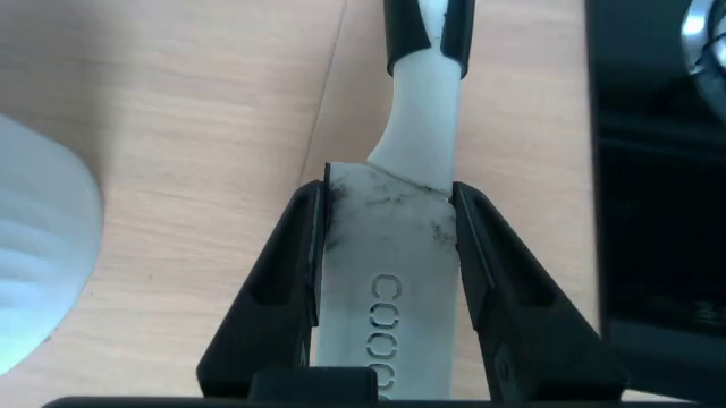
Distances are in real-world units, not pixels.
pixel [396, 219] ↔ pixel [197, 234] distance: 18.7 centimetres
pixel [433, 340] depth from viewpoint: 11.7 centimetres
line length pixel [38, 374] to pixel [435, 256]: 26.6 centimetres
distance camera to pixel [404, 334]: 11.6 centimetres
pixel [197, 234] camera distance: 25.8 centimetres
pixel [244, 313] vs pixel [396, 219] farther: Pixel [396, 219]
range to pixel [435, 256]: 12.0 centimetres
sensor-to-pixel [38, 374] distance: 22.9 centimetres
